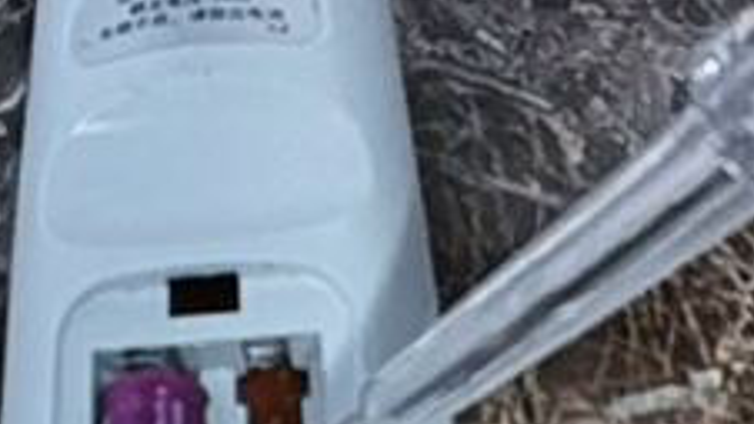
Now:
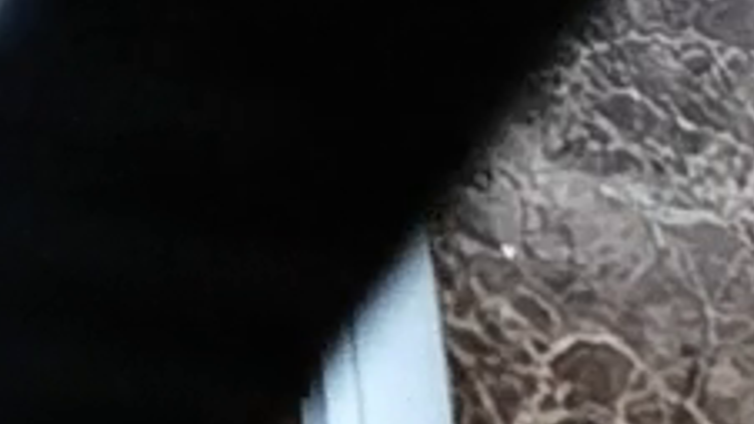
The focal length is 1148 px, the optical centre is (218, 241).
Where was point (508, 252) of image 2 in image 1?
hidden
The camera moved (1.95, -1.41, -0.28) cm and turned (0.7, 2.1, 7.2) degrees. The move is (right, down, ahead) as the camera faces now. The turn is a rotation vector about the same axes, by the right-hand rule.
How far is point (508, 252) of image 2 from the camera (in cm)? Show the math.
Same point in image 1: hidden, so can't triangulate
Estimated depth ≈ 13.6 cm
